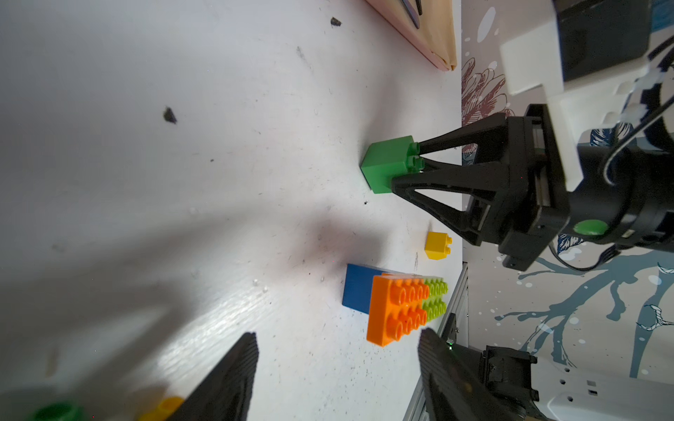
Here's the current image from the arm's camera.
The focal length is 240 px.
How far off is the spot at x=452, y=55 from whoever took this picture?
37.6 cm
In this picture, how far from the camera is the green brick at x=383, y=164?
19.5 cm
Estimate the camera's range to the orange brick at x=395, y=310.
13.1 cm
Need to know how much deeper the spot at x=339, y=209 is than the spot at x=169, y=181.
9.0 cm
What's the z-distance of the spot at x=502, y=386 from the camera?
37.2 cm
